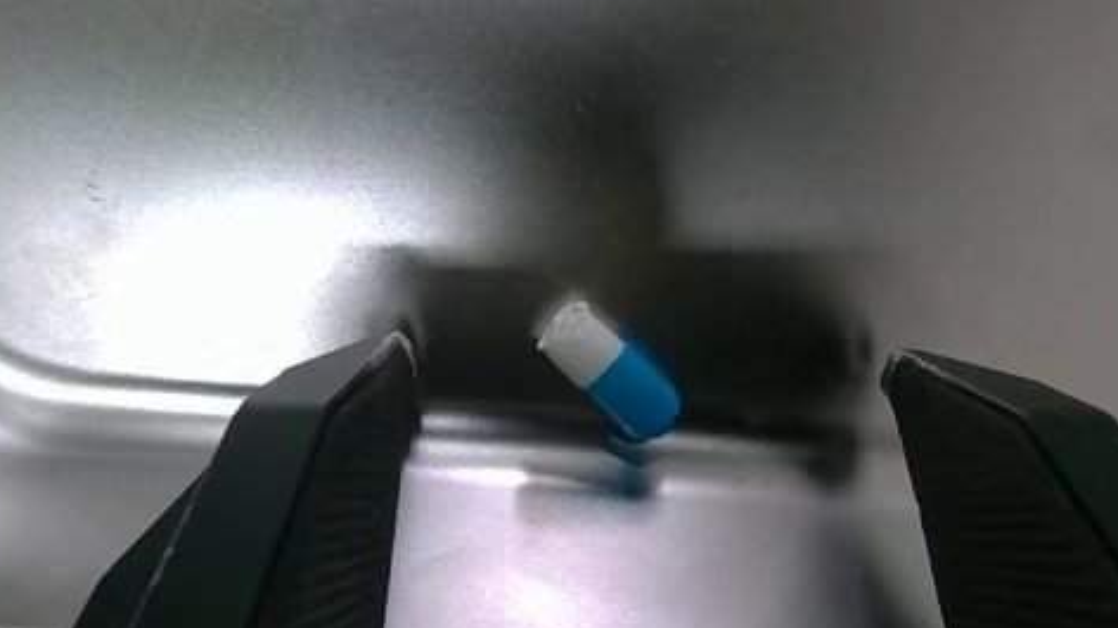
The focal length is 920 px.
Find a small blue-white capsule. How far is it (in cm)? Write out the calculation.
Location: (605, 366)
Edges: (555, 317), (669, 427)
Size in pixels = √((669 - 555)² + (427 - 317)²) = 158 px
True size ≈ 1.8 cm
Depth = focal length · true size / size in pixels = 920 · 1.8 / 158 = 10.5 cm
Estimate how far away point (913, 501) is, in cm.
11.1
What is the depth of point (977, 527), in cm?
8.4
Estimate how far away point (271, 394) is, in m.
0.09
